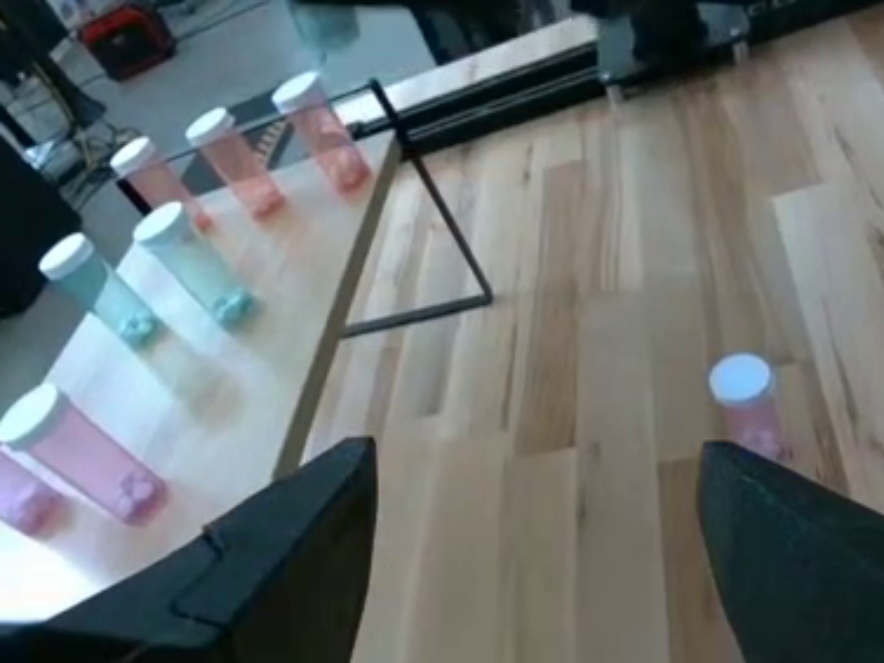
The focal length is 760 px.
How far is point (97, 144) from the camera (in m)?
4.124
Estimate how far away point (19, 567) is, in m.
0.311
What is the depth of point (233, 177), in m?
0.436
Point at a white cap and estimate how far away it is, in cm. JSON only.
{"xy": [741, 382], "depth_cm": 33.6}
